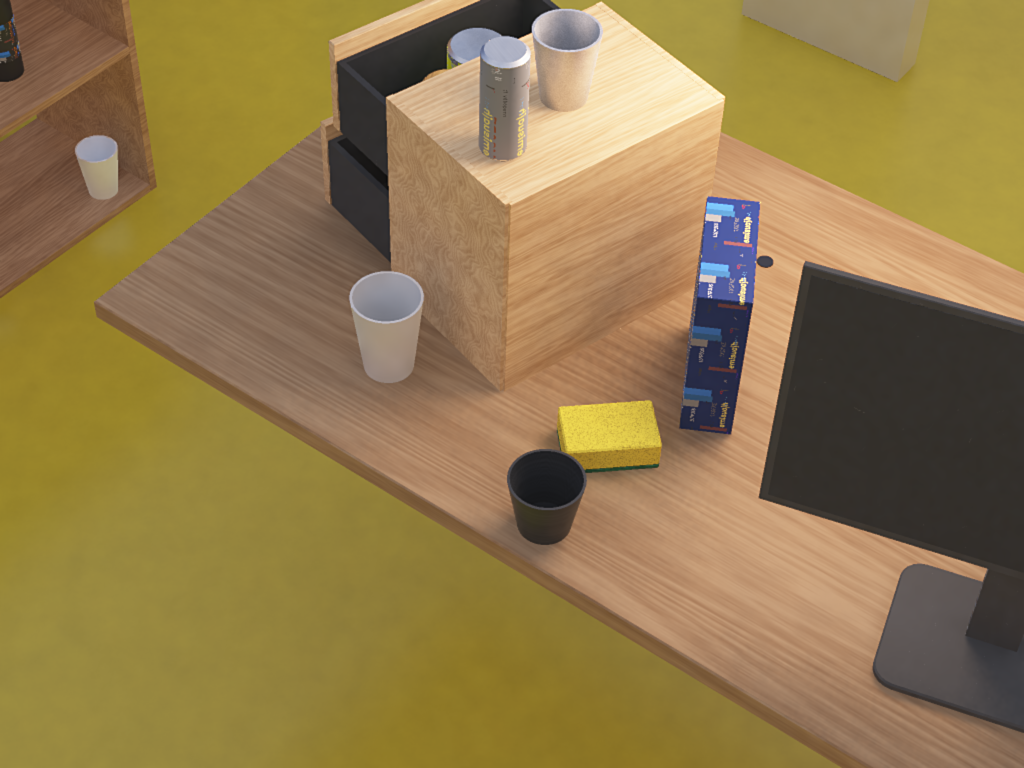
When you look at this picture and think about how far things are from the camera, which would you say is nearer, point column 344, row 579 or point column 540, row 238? Point column 540, row 238.
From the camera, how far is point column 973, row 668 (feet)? 6.4 feet.
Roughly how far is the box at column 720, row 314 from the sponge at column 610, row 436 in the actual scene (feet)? 0.6 feet.
